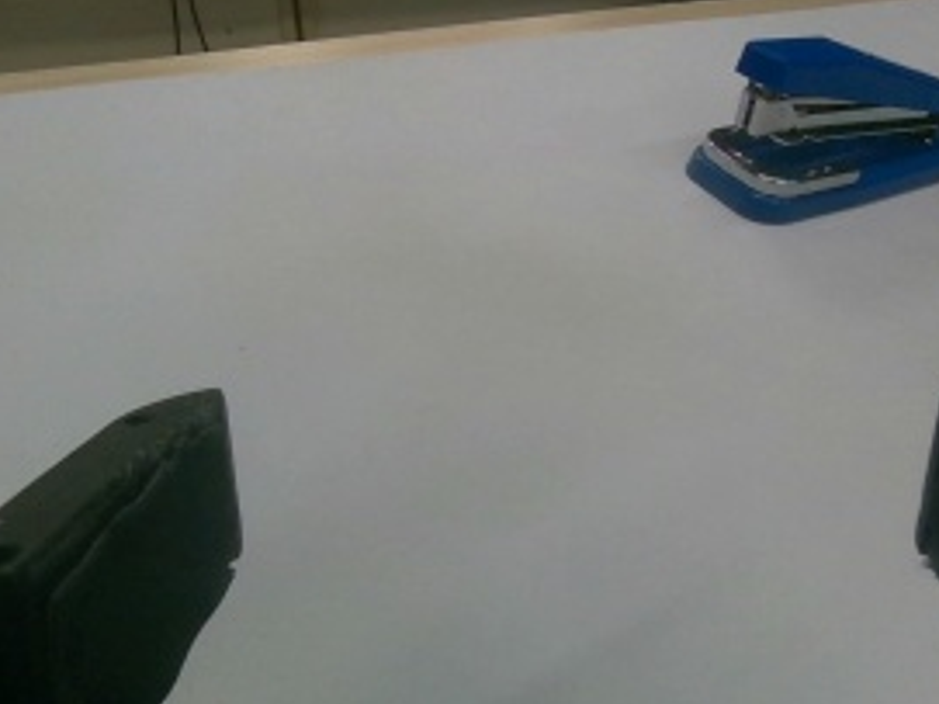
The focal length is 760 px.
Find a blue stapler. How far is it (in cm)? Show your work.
Pixel: (847, 136)
Opposite edges: (803, 40), (844, 205)
Size in pixels = √((844 − 803)² + (205 − 40)²) = 170 px
Physical size ≈ 6.6 cm
Distance from the camera = focal length × physical size ÷ size in pixels = 760 × 6.6 ÷ 170 = 29.5 cm
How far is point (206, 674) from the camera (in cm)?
15.1
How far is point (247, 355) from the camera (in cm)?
22.4
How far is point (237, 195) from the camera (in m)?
0.293
